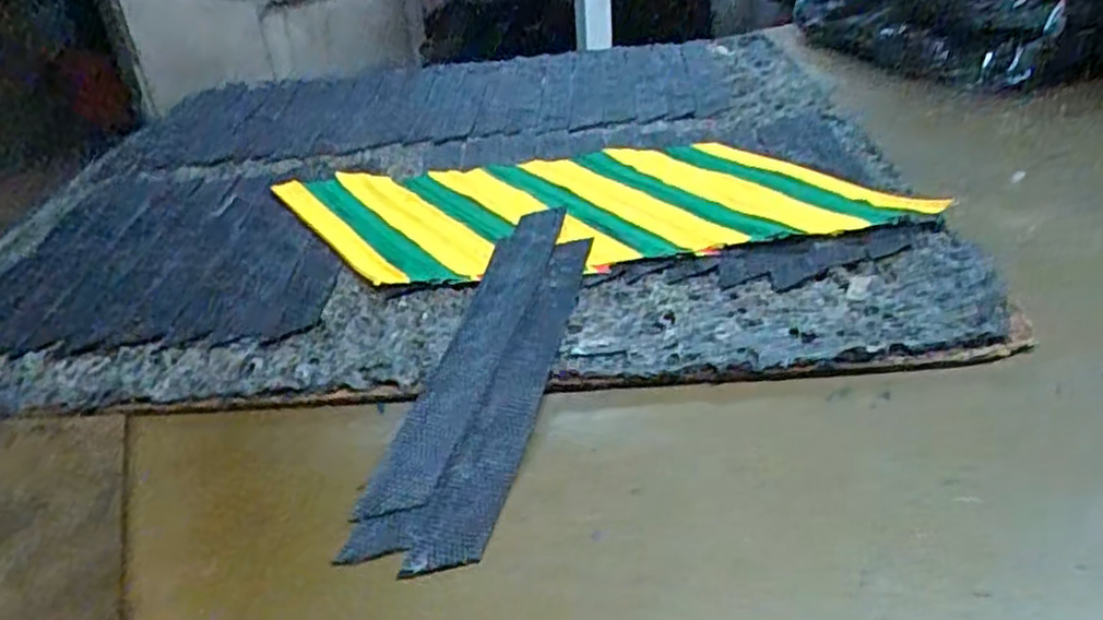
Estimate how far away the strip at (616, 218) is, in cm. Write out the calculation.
Endpoints: (342, 257), (942, 201)
True size ≈ 36.3 cm
Size in pixels = √((942 − 342)² + (257 − 201)²) = 603 px
Focal length ≈ 790 px
Depth = focal length × true size / size in pixels = 790 × 36.3 / 603 = 47.6 cm
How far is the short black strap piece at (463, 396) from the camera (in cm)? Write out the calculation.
Endpoints: (558, 208), (400, 577)
True size ≈ 18.4 cm
Size in pixels = √((558 − 400)² + (577 − 208)²) = 401 px
Depth = focal length × true size / size in pixels = 790 × 18.4 / 401 = 36.2 cm
